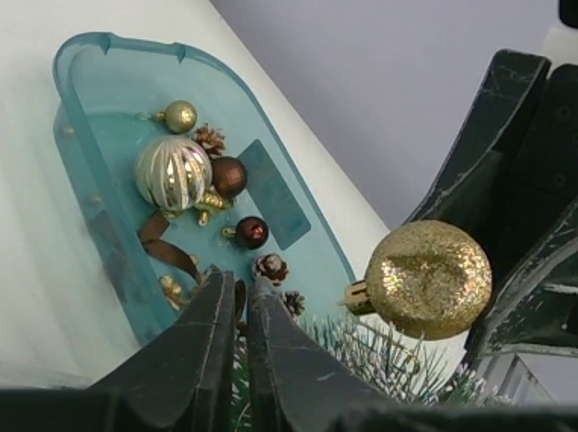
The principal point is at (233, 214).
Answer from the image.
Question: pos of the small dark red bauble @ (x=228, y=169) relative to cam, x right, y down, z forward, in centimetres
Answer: (-0.6, -5.1, 65.9)

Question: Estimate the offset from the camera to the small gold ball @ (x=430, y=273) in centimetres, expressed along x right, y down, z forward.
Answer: (5.9, 1.8, 17.9)

